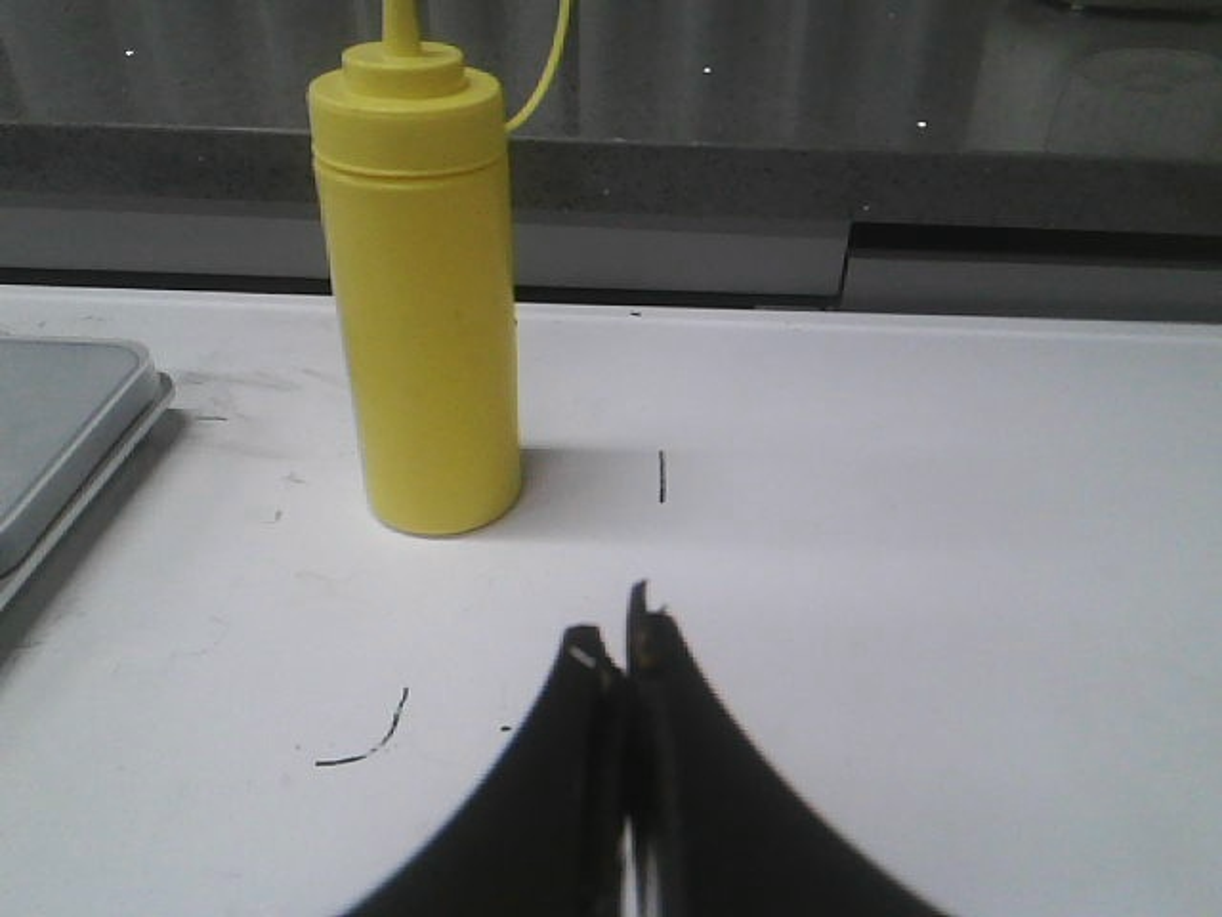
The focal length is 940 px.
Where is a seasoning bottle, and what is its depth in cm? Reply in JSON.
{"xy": [417, 287], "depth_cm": 30.5}
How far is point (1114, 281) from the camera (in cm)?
52.9
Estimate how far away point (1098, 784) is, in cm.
28.1
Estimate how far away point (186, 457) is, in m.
0.410
